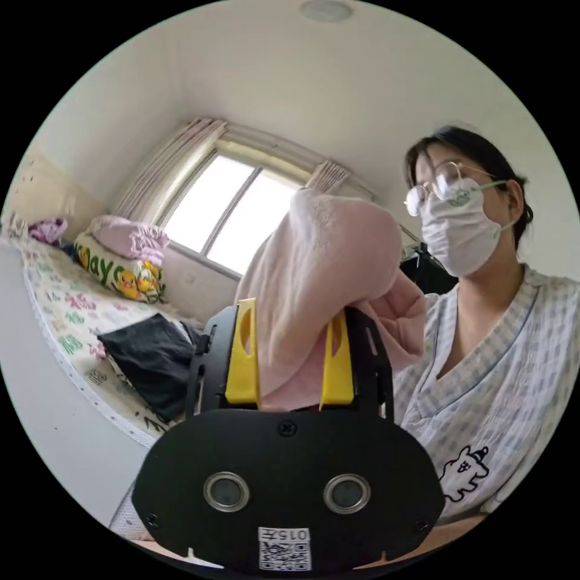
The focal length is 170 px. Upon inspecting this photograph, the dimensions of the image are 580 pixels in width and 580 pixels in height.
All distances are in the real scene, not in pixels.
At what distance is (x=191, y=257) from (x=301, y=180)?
1864 mm

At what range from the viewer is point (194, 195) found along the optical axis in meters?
1.872

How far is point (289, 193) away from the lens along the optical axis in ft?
6.875

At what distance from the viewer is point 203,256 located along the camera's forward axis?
177.9 cm

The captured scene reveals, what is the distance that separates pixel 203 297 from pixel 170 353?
4.108 feet

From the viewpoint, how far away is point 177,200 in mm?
1785

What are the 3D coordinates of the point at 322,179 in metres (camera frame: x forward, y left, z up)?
(2.011, -0.429, 1.596)

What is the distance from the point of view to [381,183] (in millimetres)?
2124

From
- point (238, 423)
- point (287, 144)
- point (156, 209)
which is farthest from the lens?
point (287, 144)

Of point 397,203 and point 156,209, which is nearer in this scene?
point 156,209

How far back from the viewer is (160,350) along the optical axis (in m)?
0.497

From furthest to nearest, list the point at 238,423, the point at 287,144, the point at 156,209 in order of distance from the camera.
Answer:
the point at 287,144, the point at 156,209, the point at 238,423

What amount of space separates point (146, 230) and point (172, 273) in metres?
0.649

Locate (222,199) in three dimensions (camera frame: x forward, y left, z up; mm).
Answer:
(1953, 925, 1286)

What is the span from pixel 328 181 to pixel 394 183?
1.116m

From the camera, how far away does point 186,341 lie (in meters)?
0.636

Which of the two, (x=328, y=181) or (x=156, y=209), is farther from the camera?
(x=328, y=181)

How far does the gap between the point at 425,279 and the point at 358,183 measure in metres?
2.265

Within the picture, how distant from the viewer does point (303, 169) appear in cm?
206.5

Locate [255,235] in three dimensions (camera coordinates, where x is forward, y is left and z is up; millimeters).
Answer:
(2015, 452, 737)

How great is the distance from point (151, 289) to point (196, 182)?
5.543 feet

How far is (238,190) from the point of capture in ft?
6.560
